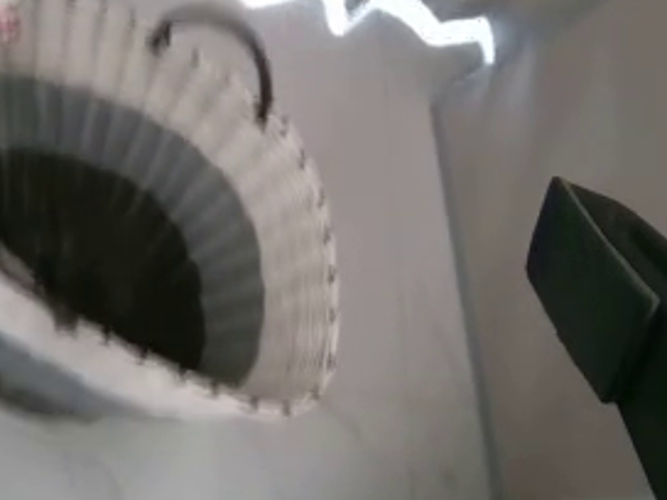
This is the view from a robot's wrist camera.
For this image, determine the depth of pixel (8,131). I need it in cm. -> Roughly 94.8 centimeters from the viewpoint.
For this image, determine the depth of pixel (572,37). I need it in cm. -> Roughly 144.9 centimeters from the viewpoint.
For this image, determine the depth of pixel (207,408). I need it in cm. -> Roughly 74.2 centimeters from the viewpoint.
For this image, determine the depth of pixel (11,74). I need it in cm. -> Roughly 85.6 centimeters from the viewpoint.
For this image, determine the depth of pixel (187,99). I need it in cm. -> Roughly 85.4 centimeters from the viewpoint.
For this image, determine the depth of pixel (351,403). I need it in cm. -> Roughly 129.8 centimeters from the viewpoint.
